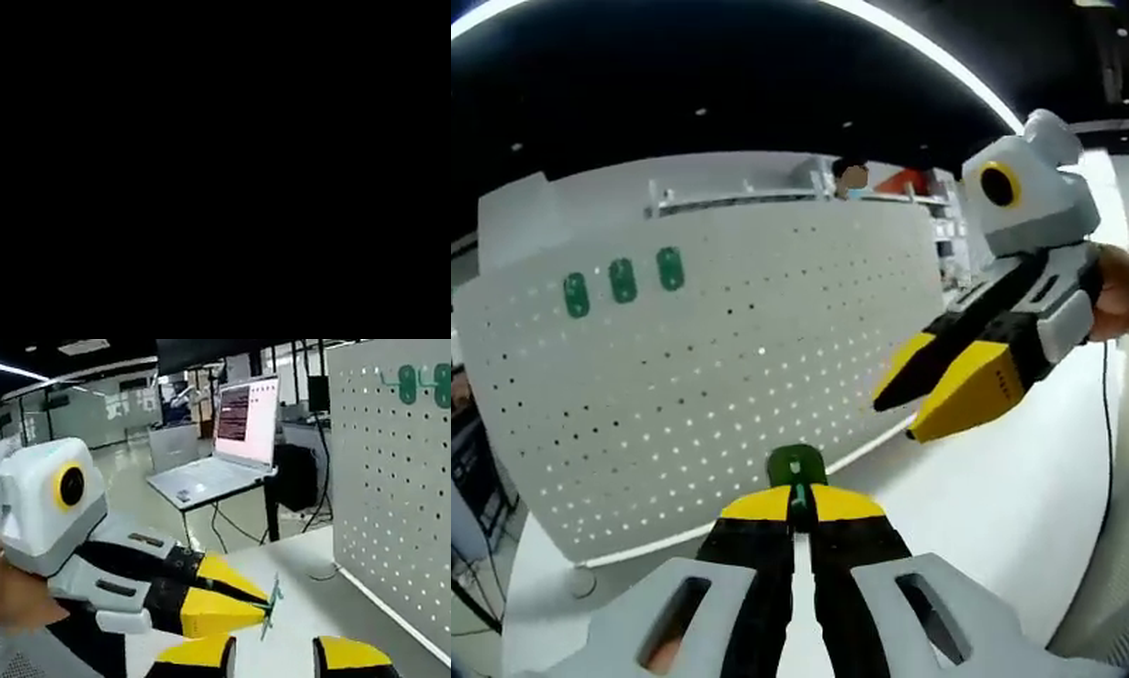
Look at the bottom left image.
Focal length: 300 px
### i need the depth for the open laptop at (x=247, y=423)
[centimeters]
roughly 79.0cm

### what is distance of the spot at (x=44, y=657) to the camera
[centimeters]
roughly 24.2cm

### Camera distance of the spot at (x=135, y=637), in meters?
roughly 0.415m

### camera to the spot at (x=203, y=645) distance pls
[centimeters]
roughly 9.2cm

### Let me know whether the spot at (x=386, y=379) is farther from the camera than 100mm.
yes

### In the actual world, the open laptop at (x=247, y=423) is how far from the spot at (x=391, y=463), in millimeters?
roughly 526mm

